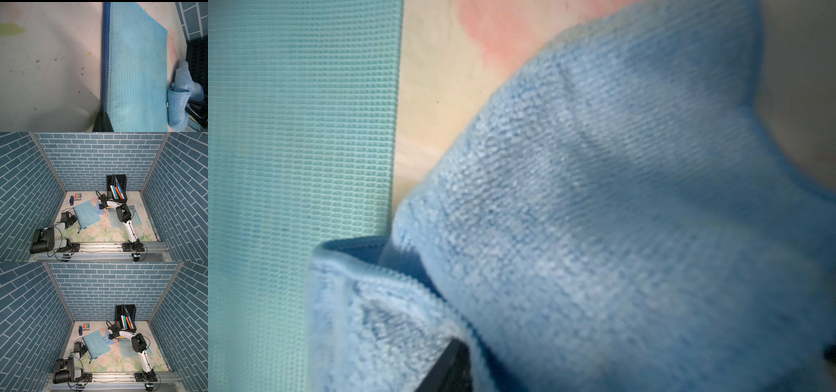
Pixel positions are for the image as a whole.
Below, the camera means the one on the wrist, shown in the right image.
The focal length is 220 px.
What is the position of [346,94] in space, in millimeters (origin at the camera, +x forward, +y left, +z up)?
(118, 95, 53)

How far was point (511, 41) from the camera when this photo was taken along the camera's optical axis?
0.103m

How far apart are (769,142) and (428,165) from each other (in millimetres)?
149

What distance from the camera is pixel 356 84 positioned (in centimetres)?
11.7

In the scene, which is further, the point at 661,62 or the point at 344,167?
the point at 344,167

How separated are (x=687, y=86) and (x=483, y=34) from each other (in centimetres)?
9.3

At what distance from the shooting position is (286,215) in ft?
0.409

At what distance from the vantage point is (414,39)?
0.365ft

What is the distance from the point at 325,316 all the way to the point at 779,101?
0.209 m

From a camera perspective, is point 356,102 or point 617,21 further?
point 356,102

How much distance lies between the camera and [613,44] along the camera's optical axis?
0.088 m

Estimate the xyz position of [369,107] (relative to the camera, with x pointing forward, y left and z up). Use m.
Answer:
(0.116, 0.081, 0.046)

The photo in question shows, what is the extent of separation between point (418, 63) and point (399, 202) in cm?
6.6

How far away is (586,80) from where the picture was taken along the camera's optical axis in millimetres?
91

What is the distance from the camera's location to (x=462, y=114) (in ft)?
0.352

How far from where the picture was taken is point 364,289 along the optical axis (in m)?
0.092
